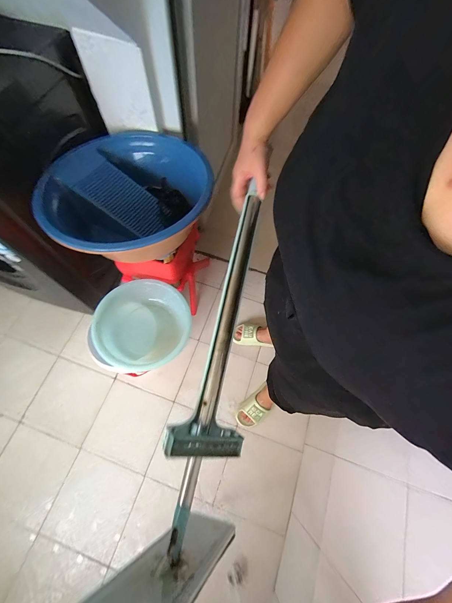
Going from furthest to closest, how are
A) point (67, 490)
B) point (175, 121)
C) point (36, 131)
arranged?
point (67, 490) → point (175, 121) → point (36, 131)

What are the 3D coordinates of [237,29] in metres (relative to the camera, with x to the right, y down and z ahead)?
(0.053, -1.279, 1.160)

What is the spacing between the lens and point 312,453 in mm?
998

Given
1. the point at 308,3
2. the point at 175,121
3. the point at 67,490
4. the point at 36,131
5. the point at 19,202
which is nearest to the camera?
the point at 308,3

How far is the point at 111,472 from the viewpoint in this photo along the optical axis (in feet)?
3.36

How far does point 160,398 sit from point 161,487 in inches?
13.30

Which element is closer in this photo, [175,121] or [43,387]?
[175,121]

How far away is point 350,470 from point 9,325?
5.151 ft

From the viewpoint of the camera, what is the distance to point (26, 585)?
0.88 metres

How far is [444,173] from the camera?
0.14 metres

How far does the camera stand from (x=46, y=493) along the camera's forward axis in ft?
3.26

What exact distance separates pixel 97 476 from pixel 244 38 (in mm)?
2319

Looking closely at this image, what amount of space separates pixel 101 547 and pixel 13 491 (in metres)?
0.43

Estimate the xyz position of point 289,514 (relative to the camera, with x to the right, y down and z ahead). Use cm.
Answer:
(25.4, 86.0, 97.3)

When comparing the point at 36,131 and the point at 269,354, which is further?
the point at 269,354

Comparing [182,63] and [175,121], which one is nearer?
[182,63]

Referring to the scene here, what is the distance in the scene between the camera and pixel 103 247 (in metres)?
0.59

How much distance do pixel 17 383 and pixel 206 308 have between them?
976 mm

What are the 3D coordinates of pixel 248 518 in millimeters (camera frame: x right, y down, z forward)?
(89, 880, 976)

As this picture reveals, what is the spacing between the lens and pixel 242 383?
117.3cm

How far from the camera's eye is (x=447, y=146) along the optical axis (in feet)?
0.46

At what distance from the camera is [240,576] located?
2.838 ft

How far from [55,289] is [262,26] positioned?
5.788ft
